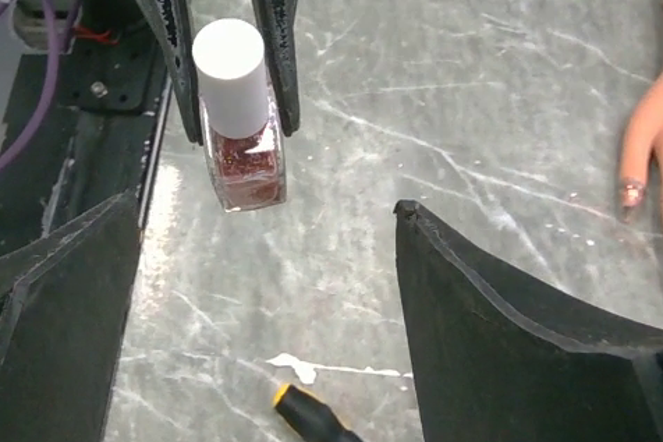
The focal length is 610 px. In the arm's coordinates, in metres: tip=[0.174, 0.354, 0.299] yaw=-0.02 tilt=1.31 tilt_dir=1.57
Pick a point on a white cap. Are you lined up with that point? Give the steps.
White cap: at (229, 42)
Spot straight below the gripper: (305, 345)
Error right in the picture ≈ -0.005 m
Error up in the picture ≈ 0.027 m
Picture right, in the arm's axes = (cos(yaw), sin(yaw)) = (cos(-0.02), sin(-0.02)) = (1.000, -0.020)
Picture up, in the arm's axes = (-sin(yaw), cos(yaw)) = (0.020, 1.000)
Move = error right × picture right + error up × picture up = -0.005 × (1.000, -0.020) + 0.027 × (0.020, 1.000) = (-0.004, 0.027) m
New position = tip + move = (0.174, 0.354) + (-0.004, 0.027) = (0.170, 0.381) m
Distance to move = √((-0.004)² + 0.027²) = 0.027 m
Lined up (within 0.02 m)? 0.027 ≥ 0.02, so no
